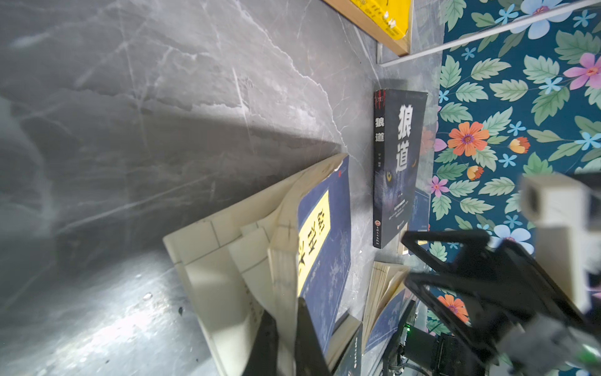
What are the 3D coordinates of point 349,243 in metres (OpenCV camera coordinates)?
(0.066, 0.053, 0.226)

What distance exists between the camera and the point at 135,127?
97mm

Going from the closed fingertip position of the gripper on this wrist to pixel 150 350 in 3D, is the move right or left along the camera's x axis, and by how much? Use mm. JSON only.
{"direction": "left", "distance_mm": 71}

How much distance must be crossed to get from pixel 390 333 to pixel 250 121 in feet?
1.528

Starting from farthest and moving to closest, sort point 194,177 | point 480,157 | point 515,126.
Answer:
point 480,157, point 515,126, point 194,177

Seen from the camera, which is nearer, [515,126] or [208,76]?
[208,76]

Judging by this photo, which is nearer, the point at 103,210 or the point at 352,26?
the point at 103,210

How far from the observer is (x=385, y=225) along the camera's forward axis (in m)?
0.315

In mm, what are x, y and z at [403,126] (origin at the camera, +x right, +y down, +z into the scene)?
(174, -90, 315)

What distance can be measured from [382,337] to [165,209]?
0.428 metres

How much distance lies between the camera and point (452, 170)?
2.029ft

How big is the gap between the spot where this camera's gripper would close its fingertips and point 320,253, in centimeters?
5.1

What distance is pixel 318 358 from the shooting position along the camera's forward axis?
0.061m

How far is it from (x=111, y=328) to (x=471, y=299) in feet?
0.845

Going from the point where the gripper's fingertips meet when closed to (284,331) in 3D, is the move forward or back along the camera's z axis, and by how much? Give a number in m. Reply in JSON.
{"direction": "back", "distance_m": 0.020}

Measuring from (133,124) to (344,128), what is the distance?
0.193 meters

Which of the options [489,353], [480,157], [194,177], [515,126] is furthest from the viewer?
[480,157]

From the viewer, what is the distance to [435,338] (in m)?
0.429

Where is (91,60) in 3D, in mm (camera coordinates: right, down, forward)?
(-79, -49, 84)

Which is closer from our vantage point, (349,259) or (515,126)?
(349,259)

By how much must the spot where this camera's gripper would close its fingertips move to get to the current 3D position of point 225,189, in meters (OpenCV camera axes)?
(-0.039, -0.052, 0.039)

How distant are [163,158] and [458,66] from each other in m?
0.764

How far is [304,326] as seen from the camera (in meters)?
0.074

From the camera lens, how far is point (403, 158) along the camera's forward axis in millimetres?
335

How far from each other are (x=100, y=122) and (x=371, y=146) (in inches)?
10.80

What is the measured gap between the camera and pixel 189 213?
11.9 cm

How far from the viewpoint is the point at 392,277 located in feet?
1.070
